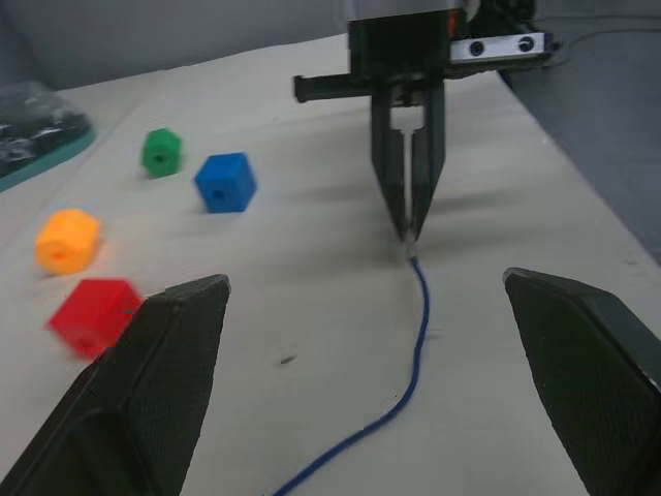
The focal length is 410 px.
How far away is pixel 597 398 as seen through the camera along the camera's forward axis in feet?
0.22

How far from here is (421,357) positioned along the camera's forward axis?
16.5 centimetres

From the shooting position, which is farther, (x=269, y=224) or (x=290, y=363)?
(x=269, y=224)

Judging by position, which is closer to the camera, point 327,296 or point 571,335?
point 571,335

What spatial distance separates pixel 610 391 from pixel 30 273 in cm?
32.8

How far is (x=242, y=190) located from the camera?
0.864 ft

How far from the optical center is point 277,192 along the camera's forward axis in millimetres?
279

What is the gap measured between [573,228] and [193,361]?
195 millimetres

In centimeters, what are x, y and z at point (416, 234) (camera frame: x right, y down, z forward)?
(4.1, -0.6, 19.5)

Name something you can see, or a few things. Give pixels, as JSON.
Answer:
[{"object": "lace", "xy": [422, 331]}]

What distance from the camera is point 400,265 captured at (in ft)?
0.67

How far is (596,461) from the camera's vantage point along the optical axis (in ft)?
0.22

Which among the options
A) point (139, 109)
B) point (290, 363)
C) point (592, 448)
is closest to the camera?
point (592, 448)

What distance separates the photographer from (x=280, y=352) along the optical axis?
0.594 ft

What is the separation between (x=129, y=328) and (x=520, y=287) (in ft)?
0.26

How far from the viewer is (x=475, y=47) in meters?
0.17

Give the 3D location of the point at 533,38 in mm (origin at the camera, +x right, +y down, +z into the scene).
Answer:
(82, -84, 163)

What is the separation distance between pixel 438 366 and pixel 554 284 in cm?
8.9
